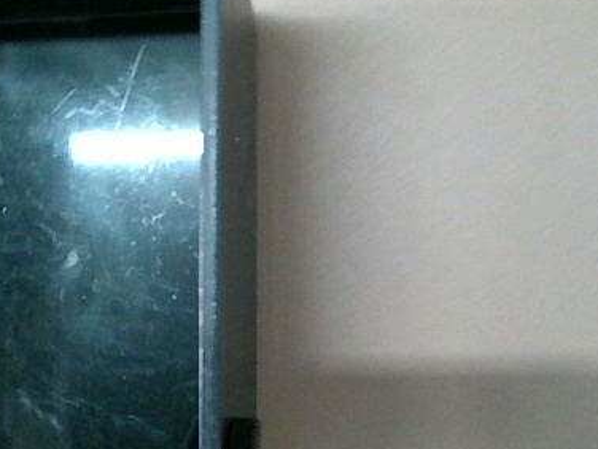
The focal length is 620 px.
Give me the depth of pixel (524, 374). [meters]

It's 0.206 meters away.

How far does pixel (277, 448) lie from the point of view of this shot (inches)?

I'd estimate 8.4 inches.

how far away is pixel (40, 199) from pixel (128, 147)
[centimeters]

4.1 centimeters or so.

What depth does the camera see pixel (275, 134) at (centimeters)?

Estimated at 22.1 centimeters.

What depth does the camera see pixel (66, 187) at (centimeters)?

About 23.6 centimeters from the camera.

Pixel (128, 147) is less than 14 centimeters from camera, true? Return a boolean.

False

